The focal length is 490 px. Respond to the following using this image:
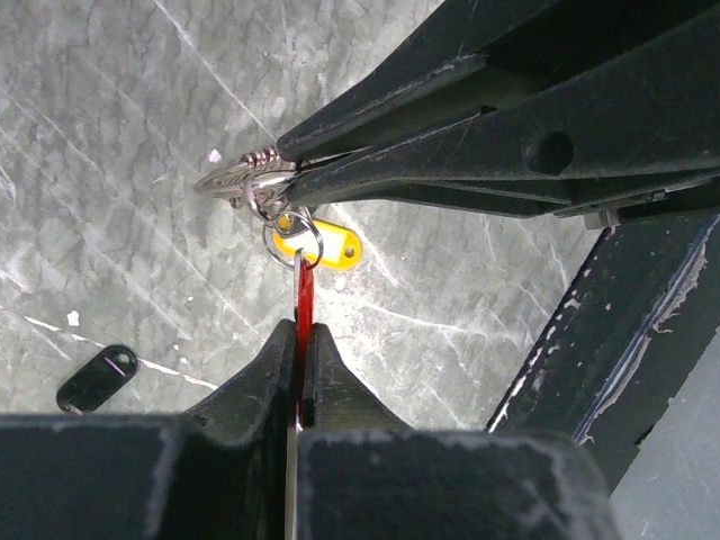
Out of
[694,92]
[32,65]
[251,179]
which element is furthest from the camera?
[32,65]

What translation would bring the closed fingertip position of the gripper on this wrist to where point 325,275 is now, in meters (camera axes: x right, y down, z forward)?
(-0.003, -0.016, 0.120)

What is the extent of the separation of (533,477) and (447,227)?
0.25 meters

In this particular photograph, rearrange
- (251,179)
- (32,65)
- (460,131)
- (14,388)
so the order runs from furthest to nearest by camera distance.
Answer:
(14,388) > (32,65) > (251,179) > (460,131)

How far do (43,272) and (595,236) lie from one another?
310mm

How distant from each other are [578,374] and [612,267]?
0.237 ft

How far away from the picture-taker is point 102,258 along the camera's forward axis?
0.24 meters

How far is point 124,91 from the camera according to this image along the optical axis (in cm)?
22.2

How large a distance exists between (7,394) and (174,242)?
4.76 inches

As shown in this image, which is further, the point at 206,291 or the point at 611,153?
the point at 206,291

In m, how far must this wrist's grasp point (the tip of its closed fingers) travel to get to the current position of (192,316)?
0.13

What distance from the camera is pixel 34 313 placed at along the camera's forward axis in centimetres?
23.5

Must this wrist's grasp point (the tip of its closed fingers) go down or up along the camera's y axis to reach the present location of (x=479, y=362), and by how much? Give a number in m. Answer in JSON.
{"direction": "down", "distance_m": 0.039}

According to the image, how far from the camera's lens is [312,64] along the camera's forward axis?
9.43 inches

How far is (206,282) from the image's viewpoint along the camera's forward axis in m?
0.25

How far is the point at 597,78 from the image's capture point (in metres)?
0.08

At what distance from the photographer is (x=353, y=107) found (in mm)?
121

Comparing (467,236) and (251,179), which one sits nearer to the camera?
(251,179)

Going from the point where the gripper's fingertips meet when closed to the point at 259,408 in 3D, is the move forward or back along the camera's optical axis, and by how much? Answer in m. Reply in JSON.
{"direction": "back", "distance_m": 0.067}

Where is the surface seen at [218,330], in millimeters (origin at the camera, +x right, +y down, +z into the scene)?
(-78, 33, 262)

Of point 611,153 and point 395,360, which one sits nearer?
point 611,153

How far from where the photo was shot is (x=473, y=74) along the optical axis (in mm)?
109

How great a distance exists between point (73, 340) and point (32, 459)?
0.818ft

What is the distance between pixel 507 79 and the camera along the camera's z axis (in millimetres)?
114

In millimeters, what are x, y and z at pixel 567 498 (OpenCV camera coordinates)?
(13, 15, 32)

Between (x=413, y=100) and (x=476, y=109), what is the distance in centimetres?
1.5

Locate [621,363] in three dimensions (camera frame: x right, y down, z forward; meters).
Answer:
(0.172, 0.062, 0.330)
